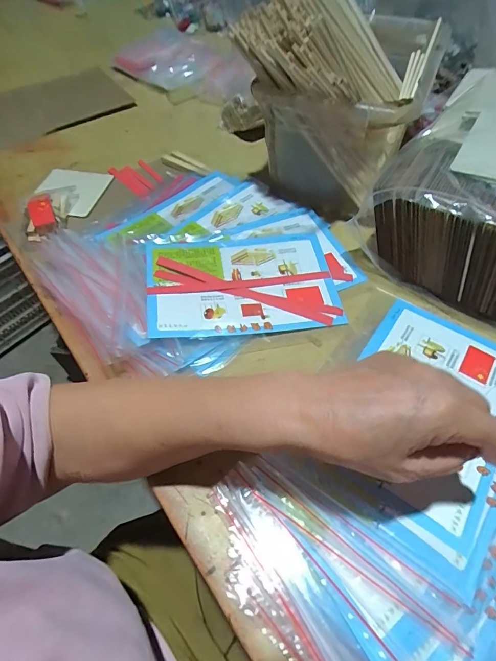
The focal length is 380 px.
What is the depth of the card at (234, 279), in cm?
43.7
